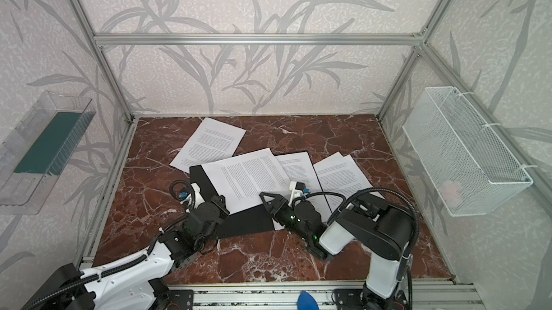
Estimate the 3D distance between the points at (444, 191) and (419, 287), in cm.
31.6
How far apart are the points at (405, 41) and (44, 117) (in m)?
1.211
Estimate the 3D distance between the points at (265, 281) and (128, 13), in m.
0.985
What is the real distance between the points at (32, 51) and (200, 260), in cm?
76.6
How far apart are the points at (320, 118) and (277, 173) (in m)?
0.411
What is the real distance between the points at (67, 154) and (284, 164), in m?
0.724
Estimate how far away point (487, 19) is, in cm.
74.2
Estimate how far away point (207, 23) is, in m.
0.937
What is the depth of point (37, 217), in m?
0.734
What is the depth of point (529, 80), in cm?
63.7
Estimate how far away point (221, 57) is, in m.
1.050
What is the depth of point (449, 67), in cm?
87.0
